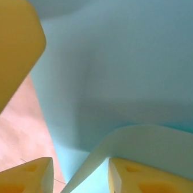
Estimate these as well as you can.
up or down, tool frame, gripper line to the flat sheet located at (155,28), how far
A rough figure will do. Up 6 centimeters.
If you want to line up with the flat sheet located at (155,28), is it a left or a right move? Right.
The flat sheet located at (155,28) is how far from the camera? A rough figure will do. 6 centimeters.
